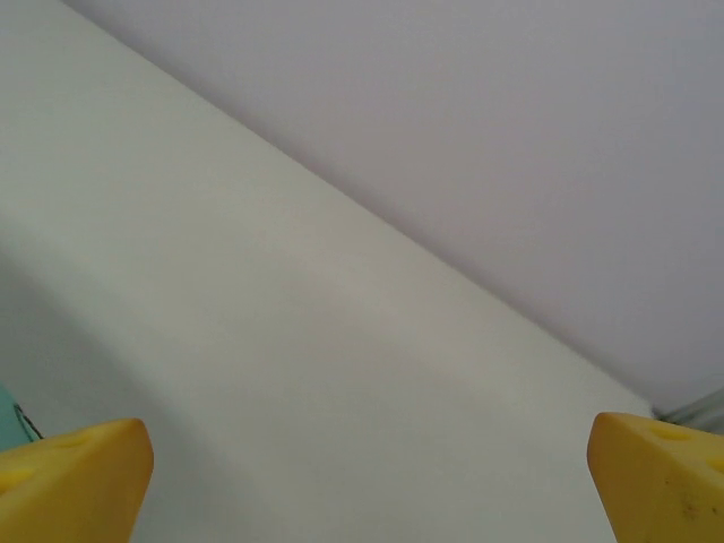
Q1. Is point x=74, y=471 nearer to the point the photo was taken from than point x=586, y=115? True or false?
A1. True.

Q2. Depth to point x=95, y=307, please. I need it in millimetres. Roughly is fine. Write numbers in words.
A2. Three hundred twelve millimetres.

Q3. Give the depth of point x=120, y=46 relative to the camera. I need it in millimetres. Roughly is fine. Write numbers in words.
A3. Five hundred thirty-three millimetres.

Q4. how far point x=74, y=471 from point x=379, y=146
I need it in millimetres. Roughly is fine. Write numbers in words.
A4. Four hundred eighty-one millimetres.

